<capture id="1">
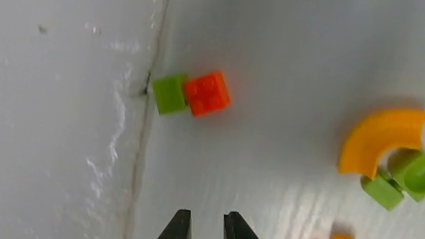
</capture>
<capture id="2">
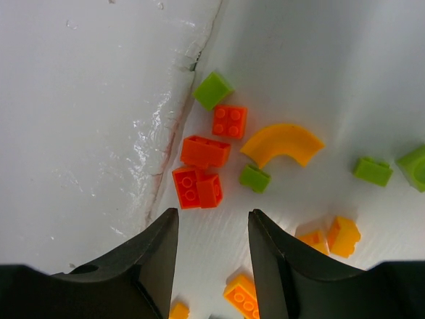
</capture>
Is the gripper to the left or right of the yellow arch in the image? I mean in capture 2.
left

